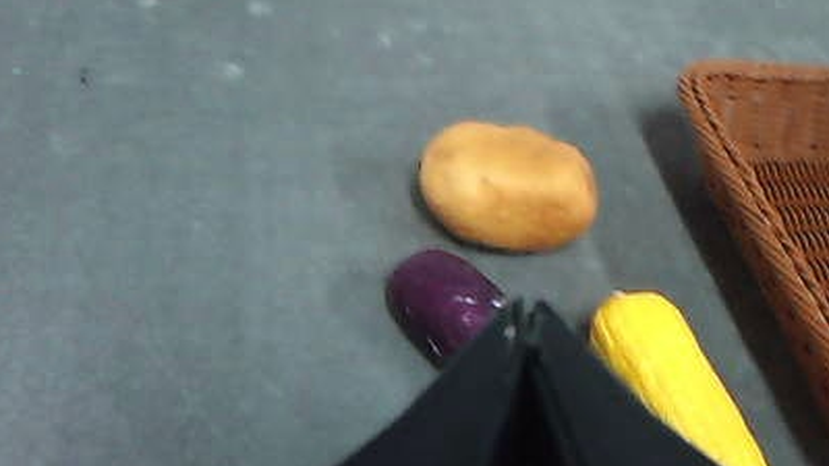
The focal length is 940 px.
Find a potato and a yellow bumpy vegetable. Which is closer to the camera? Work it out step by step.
Potato: at (506, 187), depth ≈ 44.6 cm
Yellow bumpy vegetable: at (645, 342), depth ≈ 40.3 cm
Comparison: 40.3 < 44.6
Closer: yellow bumpy vegetable
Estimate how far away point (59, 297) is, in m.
0.397
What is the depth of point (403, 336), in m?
0.423
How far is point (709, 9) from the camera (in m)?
0.752
